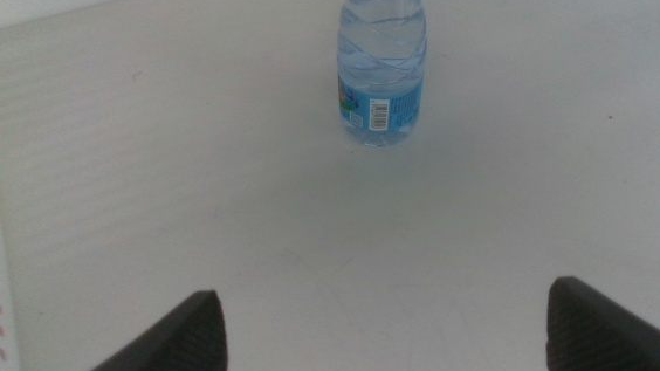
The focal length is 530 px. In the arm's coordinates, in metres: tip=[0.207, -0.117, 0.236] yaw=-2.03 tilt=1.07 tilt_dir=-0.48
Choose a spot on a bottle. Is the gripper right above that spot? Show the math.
Bottle: at (383, 22)
Going straight down, the gripper lands: below the image
Error right in the image: about 0.007 m
Error up in the image: about 0.236 m
Image right, in the arm's axes = (cos(yaw), sin(yaw)) = (cos(-2.03), sin(-2.03)) = (-0.443, -0.896)
Image up, in the arm's axes = (-sin(yaw), cos(yaw)) = (0.896, -0.443)
Move = error right * image right + error up * image up = 0.007 * (-0.443, -0.896) + 0.236 * (0.896, -0.443) = (0.208, -0.111) m
Target = tip + move = (0.207, -0.117) + (0.208, -0.111) = (0.415, -0.228) m
Distance to move = sqrt(0.208^2 + (-0.111)^2) = 0.236 m
Lined up (within 0.02 m)? 0.236 >= 0.02, so no
